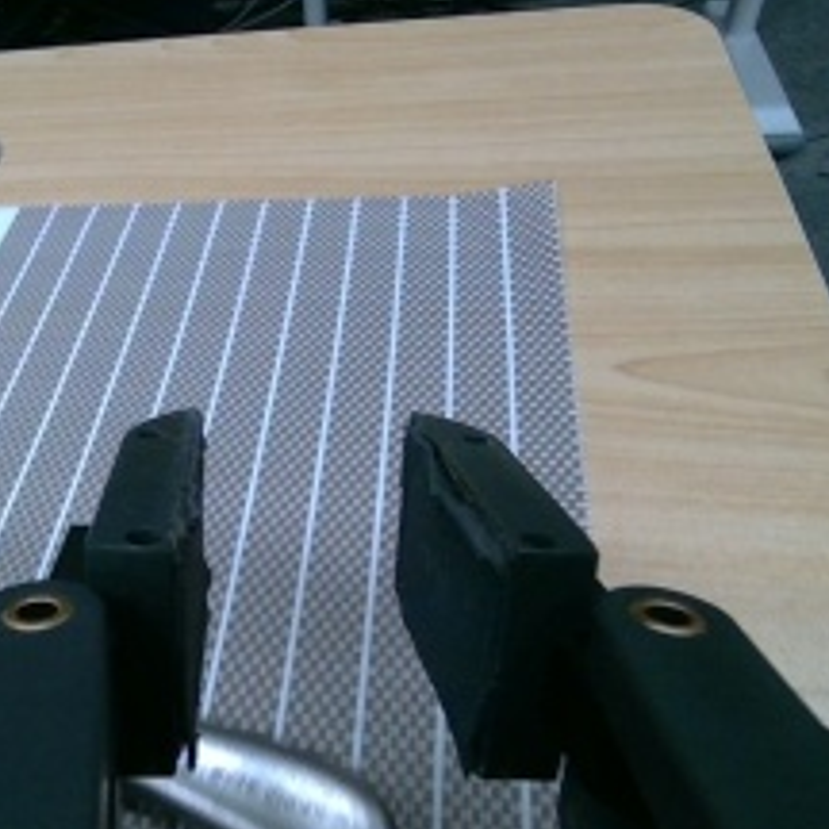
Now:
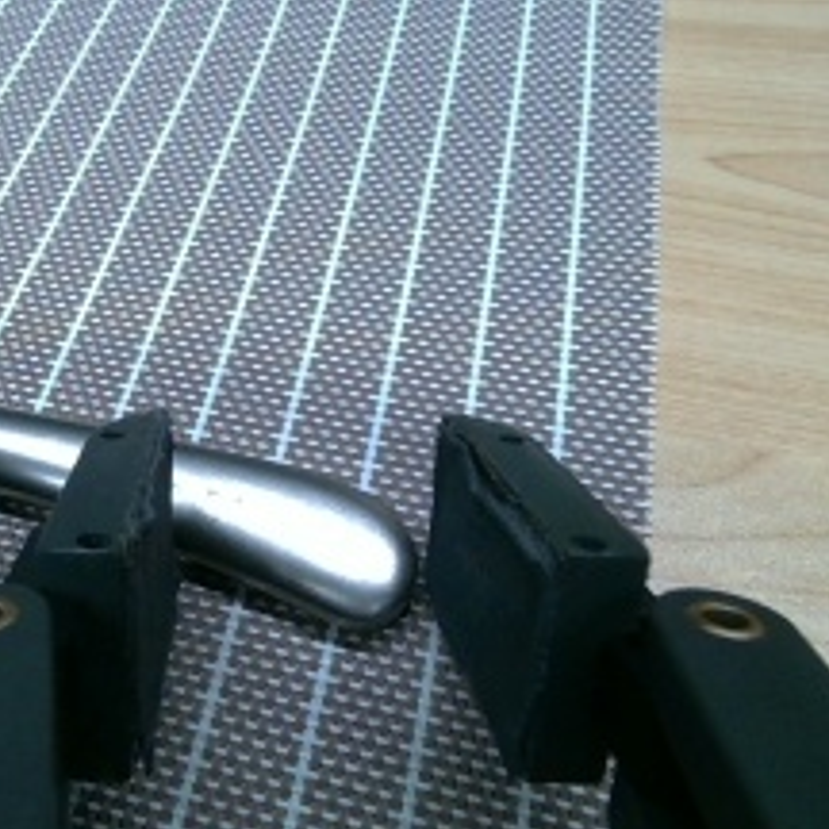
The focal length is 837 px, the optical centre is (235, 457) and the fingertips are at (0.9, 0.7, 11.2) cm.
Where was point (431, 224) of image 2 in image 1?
[396, 415]
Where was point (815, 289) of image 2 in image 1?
[718, 473]
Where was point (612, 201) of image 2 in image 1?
[539, 388]
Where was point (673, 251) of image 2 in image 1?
[595, 450]
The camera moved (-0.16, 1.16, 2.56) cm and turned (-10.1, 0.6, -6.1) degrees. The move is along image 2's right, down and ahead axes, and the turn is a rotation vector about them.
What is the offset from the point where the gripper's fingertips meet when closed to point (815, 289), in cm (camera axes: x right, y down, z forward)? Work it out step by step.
Match in image 1: (718, 473)
Lens distortion: small
Without the rotation = (718, 473) rotated by (10.1, -0.6, 6.1) degrees = (713, 376)
Shift in x = 713 − 815 = -102 px
Pixels from centre = 713 − 235 = 478 px
Depth = (focal length × move right − pixels from centre × move ahead) ÷ shift = (837 × (-0.16) − 478 × 2.56) ÷ (-102) = (-133.92 − 1223.68) ÷ (-102) = -1357.6 ÷ (-102) = 13.3 cm
Right of the camera ≈ 9.4 cm
Down from the camera ≈ -2.7 cm
From the fingertips = (right, down, depth) − fingertips = (9.4, -2.7, 13.3) − (0.9, 0.7, 11.2) = (8.5, -3.4, 2.1) cm
Between the fingers? no
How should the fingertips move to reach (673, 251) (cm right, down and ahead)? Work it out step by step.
Match in image 1: (595, 450)
Lens distortion: small
Without the rotation = (595, 450) rotated by (10.1, -0.6, 6.1) degrees = (596, 340)
Shift in y = 340 − 251 = 89 px
Pixels from centre = 340 − 457 = -117 px
Depth = (focal length × move down − pixels from centre × move ahead) ÷ shift = (837 × 1.16 − (-117) × 2.56) ÷ 89 = (970.92 − (-299.52)) ÷ 89 = 1270.44 ÷ 89 = 14.3 cm
Right of the camera = (x − centre x) × depth ÷ focal length = (673 − 235) × 14.3 ÷ 837 = 7.5 cm
Down from the camera = (y − centre y) × depth ÷ focal length = (251 − 457) × 14.3 ÷ 837 = -3.5 cm
From the fingertips = (right, down, depth) − fingertips = (7.5, -3.5, 14.3) − (0.9, 0.7, 11.2) = (6.6, -4.2, 3.1) cm
Between the fingers? no
